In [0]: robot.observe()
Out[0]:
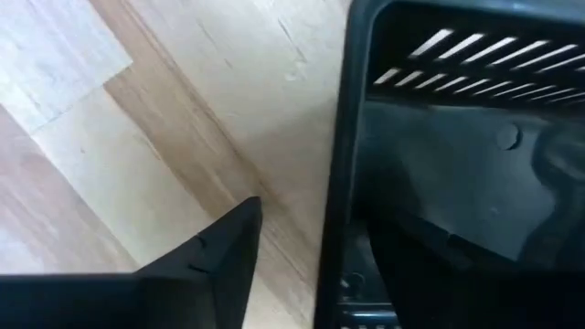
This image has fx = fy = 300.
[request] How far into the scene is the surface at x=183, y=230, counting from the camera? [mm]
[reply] The depth of the surface at x=183, y=230 is 108 millimeters.
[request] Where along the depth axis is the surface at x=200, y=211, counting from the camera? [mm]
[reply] The distance from the camera to the surface at x=200, y=211 is 107 millimeters.
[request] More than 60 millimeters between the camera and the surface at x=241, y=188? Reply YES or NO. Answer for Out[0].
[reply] YES
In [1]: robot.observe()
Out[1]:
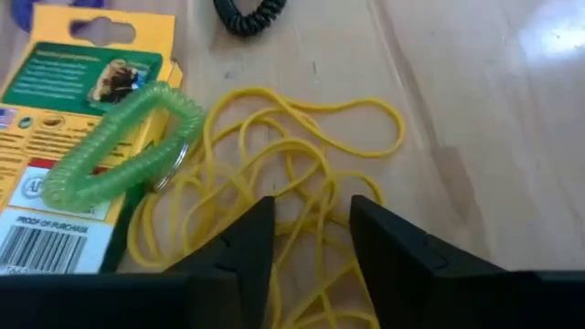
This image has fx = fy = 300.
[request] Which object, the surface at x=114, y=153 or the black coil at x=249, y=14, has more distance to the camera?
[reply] Between the surface at x=114, y=153 and the black coil at x=249, y=14, the object deeper in the scene is the black coil at x=249, y=14.
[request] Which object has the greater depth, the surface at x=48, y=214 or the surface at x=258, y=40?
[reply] Between the surface at x=48, y=214 and the surface at x=258, y=40, the more distant from the lens is the surface at x=258, y=40.
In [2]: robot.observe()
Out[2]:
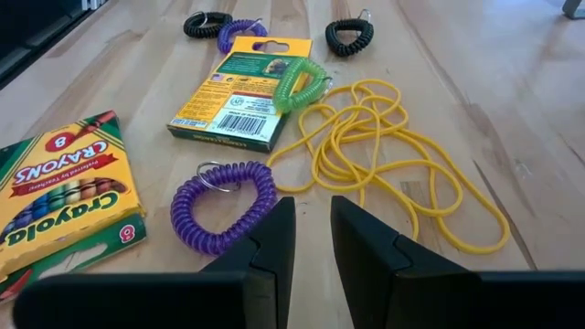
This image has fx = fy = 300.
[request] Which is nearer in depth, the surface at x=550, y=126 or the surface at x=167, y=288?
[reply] In this photo, of the surface at x=550, y=126 and the surface at x=167, y=288, the one closer to the camera is the surface at x=167, y=288.
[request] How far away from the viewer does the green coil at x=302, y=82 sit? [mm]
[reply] From the lens, the green coil at x=302, y=82 is about 211 millimeters away.
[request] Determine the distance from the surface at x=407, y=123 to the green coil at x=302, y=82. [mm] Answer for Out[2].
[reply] The real-world distance between the surface at x=407, y=123 and the green coil at x=302, y=82 is approximately 77 millimeters.
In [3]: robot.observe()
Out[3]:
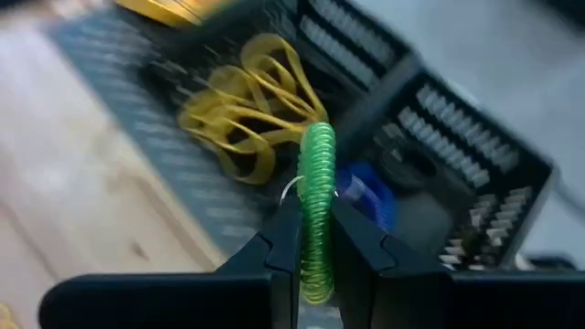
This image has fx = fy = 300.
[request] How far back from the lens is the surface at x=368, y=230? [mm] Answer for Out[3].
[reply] The surface at x=368, y=230 appears at a camera distance of 77 millimeters.
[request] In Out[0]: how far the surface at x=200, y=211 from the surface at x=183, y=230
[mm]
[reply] The distance separating the surface at x=200, y=211 and the surface at x=183, y=230 is roughly 9 millimeters.
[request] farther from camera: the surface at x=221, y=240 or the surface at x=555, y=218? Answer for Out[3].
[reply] Out of the surface at x=221, y=240 and the surface at x=555, y=218, the one further from the camera is the surface at x=555, y=218.
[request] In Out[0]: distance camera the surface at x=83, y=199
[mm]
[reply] The distance between the lens and the surface at x=83, y=199 is 102 millimeters.
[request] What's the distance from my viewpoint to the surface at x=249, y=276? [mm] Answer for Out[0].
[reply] The photo places the surface at x=249, y=276 at a depth of 89 millimeters.
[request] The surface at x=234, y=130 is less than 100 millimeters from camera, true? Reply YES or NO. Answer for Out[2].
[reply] NO
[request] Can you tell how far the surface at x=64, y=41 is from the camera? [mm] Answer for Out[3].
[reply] The surface at x=64, y=41 lies at roughly 380 millimeters from the camera.
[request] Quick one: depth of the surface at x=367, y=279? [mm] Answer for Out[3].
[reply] The photo places the surface at x=367, y=279 at a depth of 64 millimeters.
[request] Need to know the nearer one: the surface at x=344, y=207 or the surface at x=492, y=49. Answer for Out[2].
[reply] Of the two, the surface at x=344, y=207 and the surface at x=492, y=49, the one nearest the camera is the surface at x=344, y=207.
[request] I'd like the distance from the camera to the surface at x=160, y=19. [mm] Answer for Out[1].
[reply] The range from the camera to the surface at x=160, y=19 is 129 millimeters.
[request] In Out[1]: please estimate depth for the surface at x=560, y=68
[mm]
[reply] The surface at x=560, y=68 appears at a camera distance of 131 millimeters.
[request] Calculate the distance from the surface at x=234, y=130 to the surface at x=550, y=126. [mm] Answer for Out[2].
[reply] The Euclidean distance from the surface at x=234, y=130 to the surface at x=550, y=126 measures 194 millimeters.
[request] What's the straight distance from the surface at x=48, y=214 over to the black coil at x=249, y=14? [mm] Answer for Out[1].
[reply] A string stretched from the surface at x=48, y=214 to the black coil at x=249, y=14 would measure 116 millimeters.
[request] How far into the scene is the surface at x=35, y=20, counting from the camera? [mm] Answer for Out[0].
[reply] The surface at x=35, y=20 is at a depth of 92 millimeters.
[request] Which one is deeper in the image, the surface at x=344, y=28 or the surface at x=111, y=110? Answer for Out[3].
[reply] Ranking the surface at x=111, y=110 and the surface at x=344, y=28 by depth, the farther comes out as the surface at x=111, y=110.
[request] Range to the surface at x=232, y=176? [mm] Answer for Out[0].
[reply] From where the picture was taken, the surface at x=232, y=176 is about 106 millimeters away.
